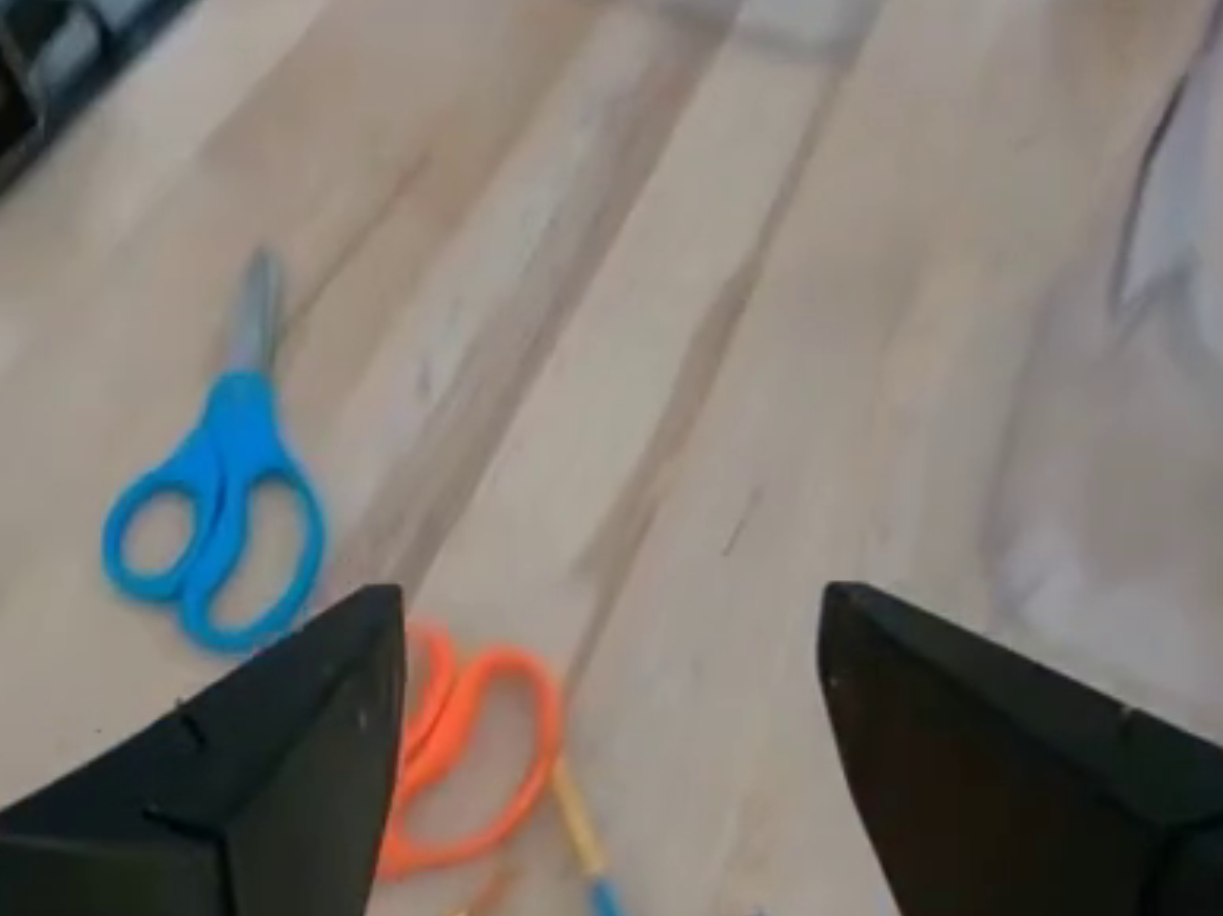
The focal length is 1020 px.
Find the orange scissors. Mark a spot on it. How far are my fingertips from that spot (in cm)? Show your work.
Where the fingertips would meet: at (610, 621), depth ≈ 10.9 cm
Orange scissors: at (437, 728), depth ≈ 23.9 cm
Ahead = object depth − fingertip depth = 23.9 − 10.9 = 13.0 cm
Right of the fingertips ≈ -2.8 cm
Down from the fingertips ≈ 4.7 cm
Straight-line distance = √(ahead² + right² + down²) = √(13.0² + (-2.8)² + 4.7²) = 14.1 cm
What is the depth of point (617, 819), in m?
0.238
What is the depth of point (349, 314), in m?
0.309
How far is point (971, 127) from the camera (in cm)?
36.2
